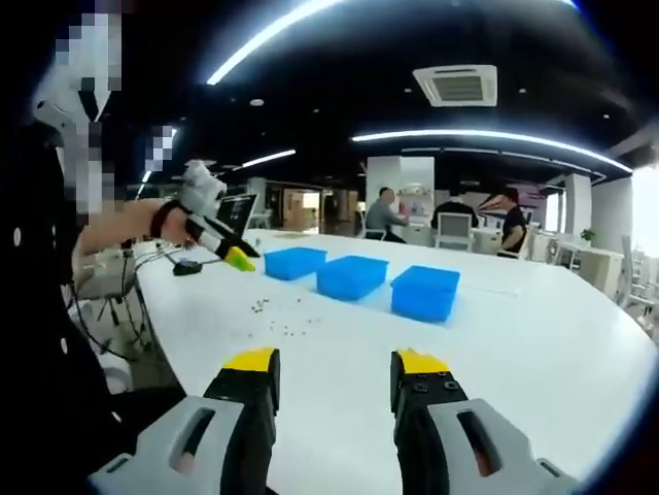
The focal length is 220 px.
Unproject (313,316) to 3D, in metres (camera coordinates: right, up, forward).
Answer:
(-0.036, -0.115, 0.363)

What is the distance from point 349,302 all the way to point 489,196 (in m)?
4.99

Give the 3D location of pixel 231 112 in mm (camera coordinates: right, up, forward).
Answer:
(-1734, 2292, 2824)

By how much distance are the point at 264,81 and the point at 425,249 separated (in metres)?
2.78

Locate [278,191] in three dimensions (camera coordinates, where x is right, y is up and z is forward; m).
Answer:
(-1.244, 1.294, 4.617)

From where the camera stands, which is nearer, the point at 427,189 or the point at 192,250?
the point at 192,250

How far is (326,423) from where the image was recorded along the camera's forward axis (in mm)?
149

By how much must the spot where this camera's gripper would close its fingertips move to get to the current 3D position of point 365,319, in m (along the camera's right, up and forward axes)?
(0.041, -0.064, 0.228)

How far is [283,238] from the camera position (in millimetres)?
1270

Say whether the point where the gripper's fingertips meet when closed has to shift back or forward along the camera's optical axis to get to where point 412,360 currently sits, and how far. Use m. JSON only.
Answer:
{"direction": "back", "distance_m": 0.035}

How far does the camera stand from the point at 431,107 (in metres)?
2.44

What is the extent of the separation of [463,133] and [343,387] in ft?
13.37

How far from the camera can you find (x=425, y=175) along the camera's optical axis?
12.413 feet

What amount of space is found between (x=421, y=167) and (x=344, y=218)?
6.320 feet

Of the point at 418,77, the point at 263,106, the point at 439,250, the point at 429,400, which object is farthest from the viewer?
the point at 263,106

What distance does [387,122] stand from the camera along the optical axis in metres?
3.20

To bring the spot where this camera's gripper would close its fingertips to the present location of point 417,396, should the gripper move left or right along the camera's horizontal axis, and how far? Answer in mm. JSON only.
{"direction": "right", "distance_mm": 21}

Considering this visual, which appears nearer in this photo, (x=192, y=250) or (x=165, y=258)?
(x=165, y=258)

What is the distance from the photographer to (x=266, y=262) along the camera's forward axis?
23.07 inches

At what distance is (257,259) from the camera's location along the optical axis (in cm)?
74.9

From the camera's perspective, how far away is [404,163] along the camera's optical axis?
4026mm

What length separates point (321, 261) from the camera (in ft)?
2.11

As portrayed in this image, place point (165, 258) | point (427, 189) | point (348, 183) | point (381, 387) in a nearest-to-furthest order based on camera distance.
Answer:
point (381, 387)
point (165, 258)
point (427, 189)
point (348, 183)

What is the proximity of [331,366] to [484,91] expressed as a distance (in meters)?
2.86

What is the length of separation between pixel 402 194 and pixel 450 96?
227.8 centimetres

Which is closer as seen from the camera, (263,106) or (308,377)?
(308,377)

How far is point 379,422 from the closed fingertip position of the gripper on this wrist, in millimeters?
108
